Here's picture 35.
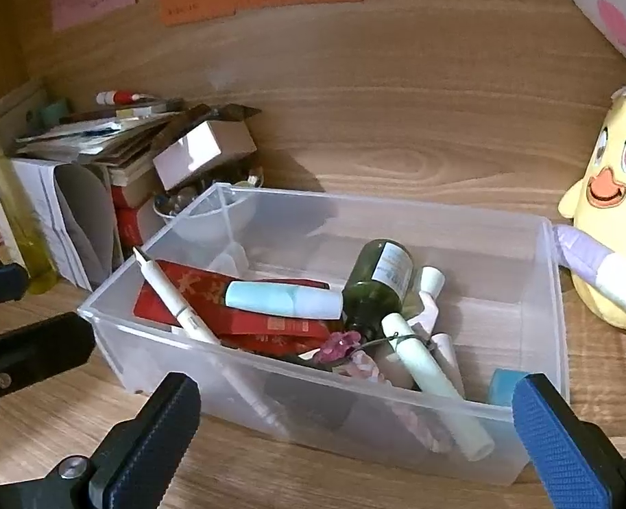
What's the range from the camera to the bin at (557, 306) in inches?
7.3

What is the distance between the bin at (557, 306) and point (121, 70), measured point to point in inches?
18.9

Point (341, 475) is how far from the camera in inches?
8.1

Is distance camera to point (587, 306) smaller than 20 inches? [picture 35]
Yes.

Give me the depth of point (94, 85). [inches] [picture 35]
17.3

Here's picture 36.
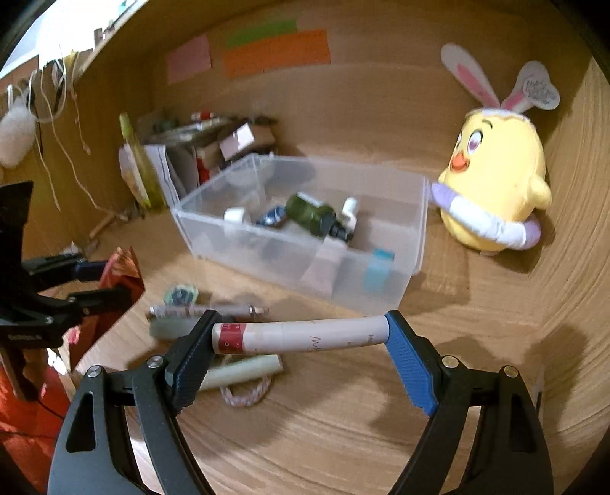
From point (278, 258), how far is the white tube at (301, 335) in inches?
4.6

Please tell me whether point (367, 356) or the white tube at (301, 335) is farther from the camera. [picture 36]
point (367, 356)

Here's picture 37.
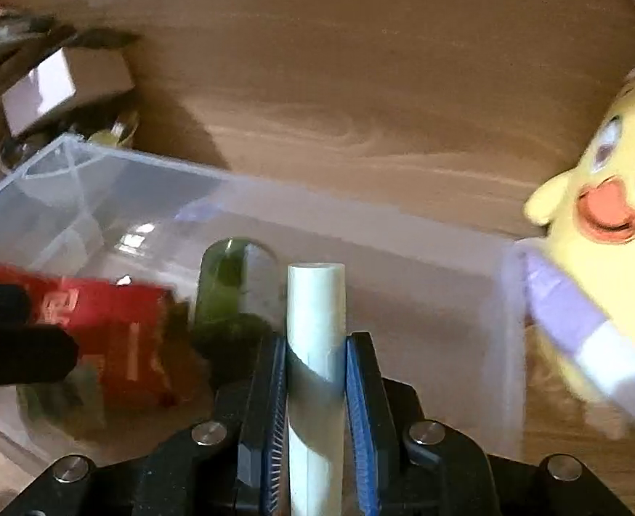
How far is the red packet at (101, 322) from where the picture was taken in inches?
7.2

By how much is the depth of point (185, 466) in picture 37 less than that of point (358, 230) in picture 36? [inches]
8.9

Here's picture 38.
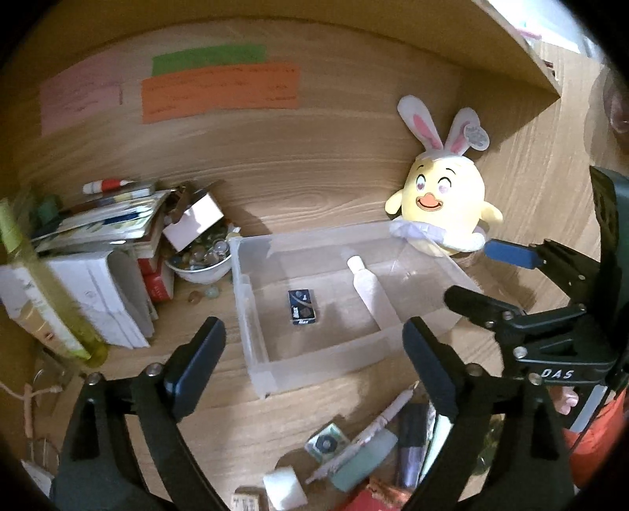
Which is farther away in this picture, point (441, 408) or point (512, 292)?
point (512, 292)

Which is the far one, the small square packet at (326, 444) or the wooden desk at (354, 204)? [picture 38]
wooden desk

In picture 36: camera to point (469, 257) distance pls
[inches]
9.3

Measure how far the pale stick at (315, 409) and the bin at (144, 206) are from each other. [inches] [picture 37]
6.9

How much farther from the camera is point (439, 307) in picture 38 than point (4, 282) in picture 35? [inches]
4.7

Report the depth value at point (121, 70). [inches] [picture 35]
16.5

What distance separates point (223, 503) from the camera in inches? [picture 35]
7.7

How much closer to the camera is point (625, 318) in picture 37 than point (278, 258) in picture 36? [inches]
2.5

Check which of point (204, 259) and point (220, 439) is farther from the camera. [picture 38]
point (204, 259)

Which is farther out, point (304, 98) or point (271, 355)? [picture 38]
point (304, 98)

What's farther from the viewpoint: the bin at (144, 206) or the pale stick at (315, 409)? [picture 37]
bin

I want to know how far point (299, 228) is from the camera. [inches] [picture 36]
12.2

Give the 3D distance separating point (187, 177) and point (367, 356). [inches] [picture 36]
15.4

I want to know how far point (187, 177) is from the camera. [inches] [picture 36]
14.6

